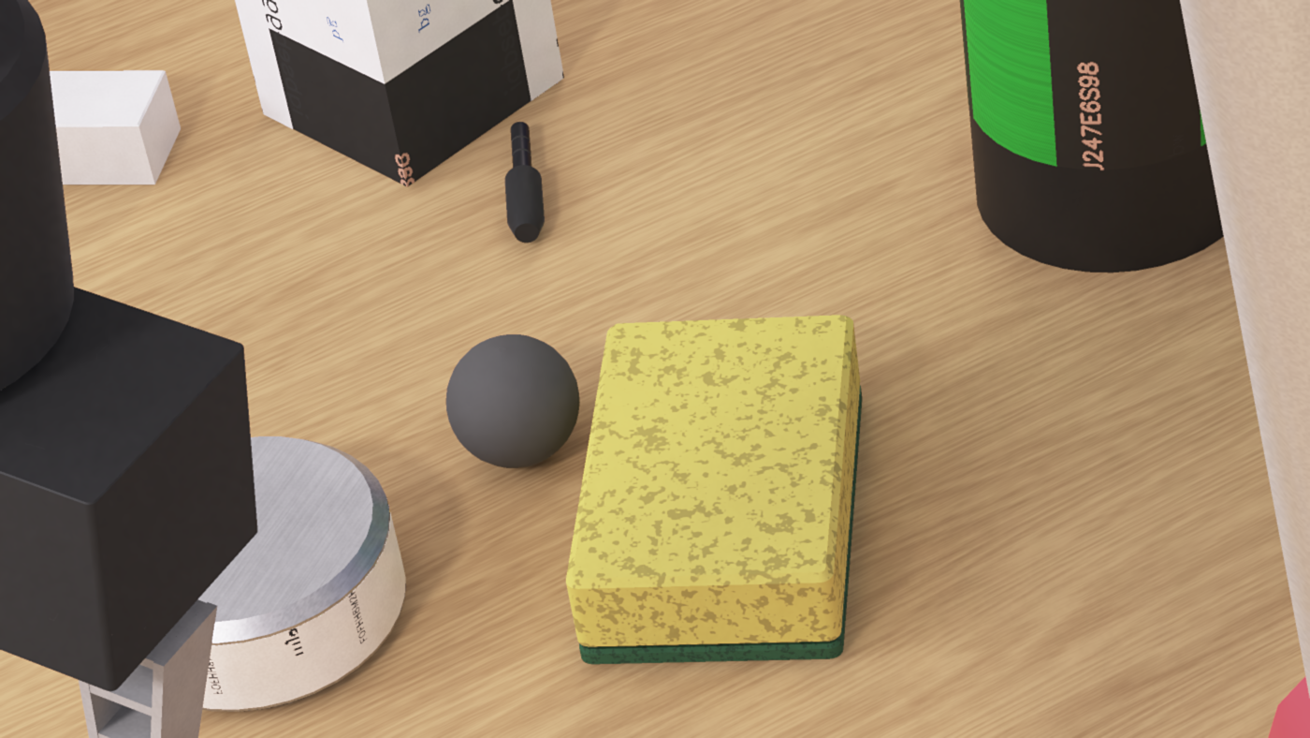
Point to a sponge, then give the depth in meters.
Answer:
(719, 493), 0.938 meters

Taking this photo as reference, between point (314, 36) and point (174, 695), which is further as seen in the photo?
point (314, 36)

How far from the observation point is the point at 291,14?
1114mm

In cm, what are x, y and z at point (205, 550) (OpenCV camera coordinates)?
(-7.5, 3.0, 55.7)

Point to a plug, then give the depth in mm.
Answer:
[523,188], 1094 mm

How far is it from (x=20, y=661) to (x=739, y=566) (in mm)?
216

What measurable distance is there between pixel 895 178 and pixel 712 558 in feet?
0.714

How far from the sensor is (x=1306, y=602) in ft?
2.033

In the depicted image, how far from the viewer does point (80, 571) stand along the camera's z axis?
52.7 cm

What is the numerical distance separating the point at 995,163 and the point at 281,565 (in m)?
0.263

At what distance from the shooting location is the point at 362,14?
1081 mm

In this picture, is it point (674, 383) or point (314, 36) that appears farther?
point (314, 36)

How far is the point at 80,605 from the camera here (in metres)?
0.532

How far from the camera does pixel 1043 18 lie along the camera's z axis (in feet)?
3.237

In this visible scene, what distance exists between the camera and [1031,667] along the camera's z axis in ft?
3.005

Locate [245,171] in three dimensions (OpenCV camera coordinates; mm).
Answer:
(-139, -67, 1142)

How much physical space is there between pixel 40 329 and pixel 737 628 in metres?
0.412

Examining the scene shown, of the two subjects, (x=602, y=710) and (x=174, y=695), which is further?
(x=602, y=710)

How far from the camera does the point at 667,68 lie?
3.797ft
